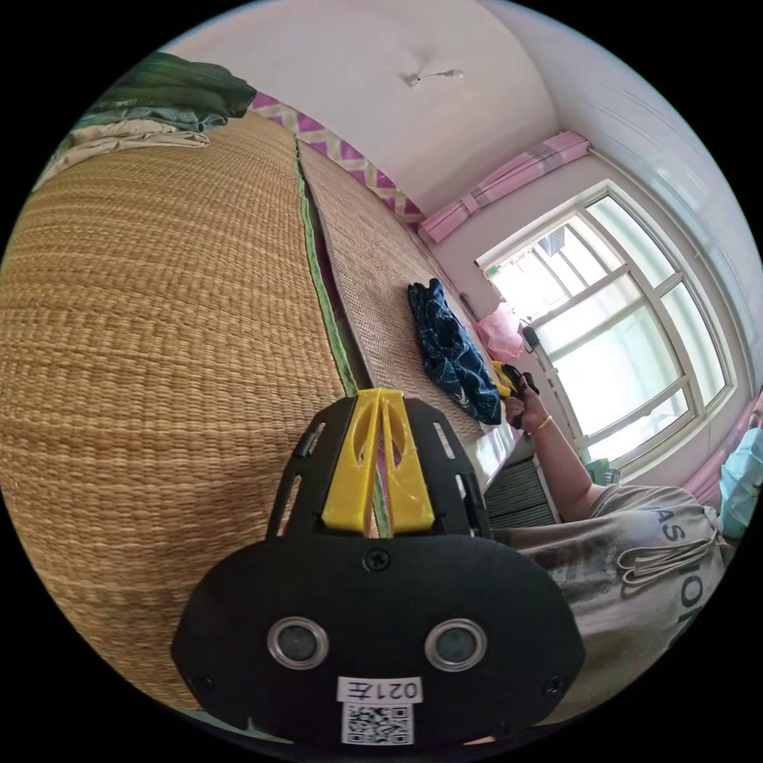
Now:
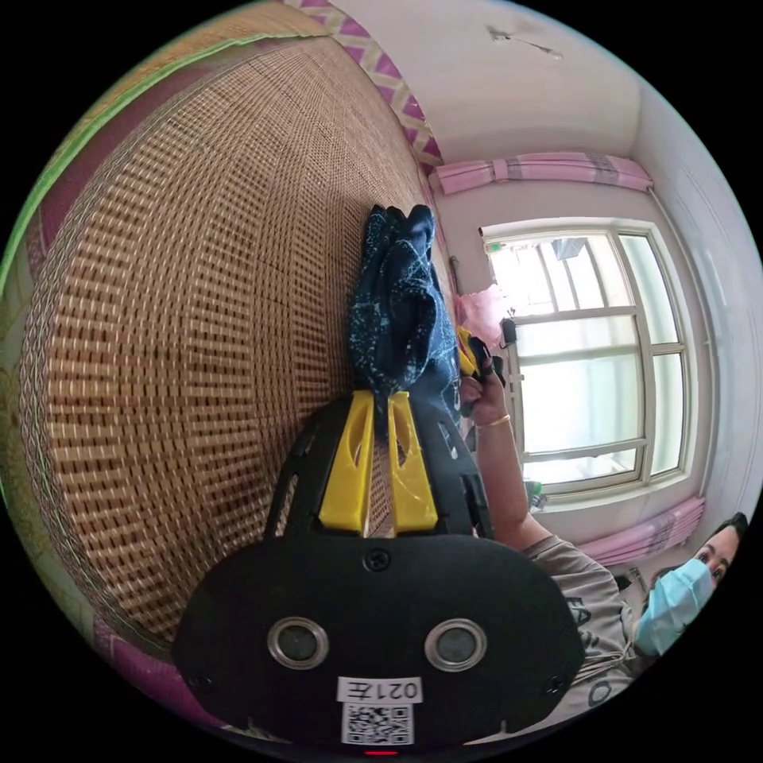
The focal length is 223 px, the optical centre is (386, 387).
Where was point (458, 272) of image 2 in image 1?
[470, 303]
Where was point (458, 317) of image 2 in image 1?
[483, 339]
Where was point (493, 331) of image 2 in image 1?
[515, 340]
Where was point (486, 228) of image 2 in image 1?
[479, 258]
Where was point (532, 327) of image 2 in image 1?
[553, 323]
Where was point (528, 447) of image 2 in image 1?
[585, 430]
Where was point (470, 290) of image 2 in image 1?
[484, 314]
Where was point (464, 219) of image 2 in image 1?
[460, 258]
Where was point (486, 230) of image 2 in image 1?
[481, 260]
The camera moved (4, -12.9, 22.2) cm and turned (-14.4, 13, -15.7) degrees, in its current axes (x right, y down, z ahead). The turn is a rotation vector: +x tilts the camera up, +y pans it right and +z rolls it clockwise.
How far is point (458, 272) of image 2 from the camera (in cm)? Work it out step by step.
Match in image 1: (470, 303)
Lens distortion: too large to triangulate
Depth by eye ≈ 146.3 cm
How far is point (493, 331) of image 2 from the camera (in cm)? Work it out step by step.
Match in image 1: (515, 340)
Lens distortion: too large to triangulate
Depth by eye ≈ 116.1 cm
